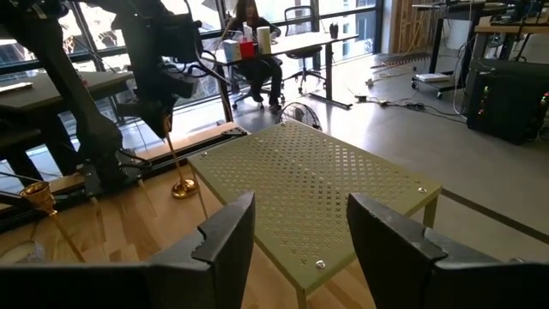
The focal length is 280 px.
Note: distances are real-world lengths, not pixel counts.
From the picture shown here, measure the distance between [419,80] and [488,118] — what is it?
3.868 feet

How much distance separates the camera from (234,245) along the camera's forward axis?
0.073m

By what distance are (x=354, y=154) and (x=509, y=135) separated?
2.661 metres

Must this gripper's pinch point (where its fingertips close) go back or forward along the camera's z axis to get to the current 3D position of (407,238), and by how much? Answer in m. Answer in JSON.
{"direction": "back", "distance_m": 0.041}

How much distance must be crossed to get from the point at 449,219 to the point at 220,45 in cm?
238.1

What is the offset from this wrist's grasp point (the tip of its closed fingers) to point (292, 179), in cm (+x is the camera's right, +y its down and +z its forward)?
(0.7, 1.7, 28.6)

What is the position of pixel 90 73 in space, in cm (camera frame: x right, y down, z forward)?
(-91.0, -39.0, 131.9)

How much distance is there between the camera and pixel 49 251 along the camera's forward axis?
0.533 metres

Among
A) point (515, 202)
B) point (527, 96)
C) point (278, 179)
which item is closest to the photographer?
point (278, 179)

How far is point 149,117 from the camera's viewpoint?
0.475 meters

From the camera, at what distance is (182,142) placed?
2.897ft

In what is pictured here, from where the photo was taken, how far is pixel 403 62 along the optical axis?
4.772 m

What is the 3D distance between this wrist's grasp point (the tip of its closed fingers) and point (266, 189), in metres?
0.277

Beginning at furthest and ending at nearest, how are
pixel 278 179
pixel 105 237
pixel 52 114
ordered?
pixel 52 114 > pixel 105 237 > pixel 278 179

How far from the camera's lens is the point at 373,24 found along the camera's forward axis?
5.040 m

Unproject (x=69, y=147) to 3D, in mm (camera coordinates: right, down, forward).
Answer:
(-791, -28, 1035)

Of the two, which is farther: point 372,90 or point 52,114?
point 372,90

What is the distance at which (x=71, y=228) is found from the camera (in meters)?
0.584

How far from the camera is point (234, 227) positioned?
74 millimetres

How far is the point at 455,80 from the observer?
3338 millimetres

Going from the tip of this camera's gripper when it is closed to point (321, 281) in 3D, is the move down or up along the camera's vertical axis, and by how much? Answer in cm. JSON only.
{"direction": "down", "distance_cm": 9.8}

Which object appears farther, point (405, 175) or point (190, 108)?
point (190, 108)

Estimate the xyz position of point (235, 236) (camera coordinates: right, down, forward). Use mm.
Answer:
(-12, 22, 73)

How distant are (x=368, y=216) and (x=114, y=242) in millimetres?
590

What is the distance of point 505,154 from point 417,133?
2.255 feet

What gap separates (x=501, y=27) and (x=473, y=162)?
4.051 feet

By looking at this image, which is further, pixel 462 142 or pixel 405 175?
pixel 462 142
